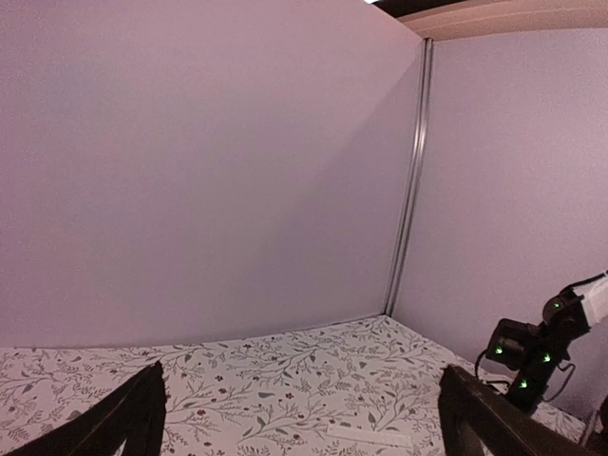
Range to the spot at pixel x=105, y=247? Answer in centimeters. About 55.7 cm
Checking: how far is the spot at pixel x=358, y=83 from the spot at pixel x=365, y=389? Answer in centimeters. About 74.8 cm
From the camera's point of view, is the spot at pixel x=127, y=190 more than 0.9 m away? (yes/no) No
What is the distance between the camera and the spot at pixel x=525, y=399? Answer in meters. About 0.381 m
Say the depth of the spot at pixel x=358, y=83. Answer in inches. About 31.6 in
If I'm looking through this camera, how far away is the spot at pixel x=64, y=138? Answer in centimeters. About 47.2 cm
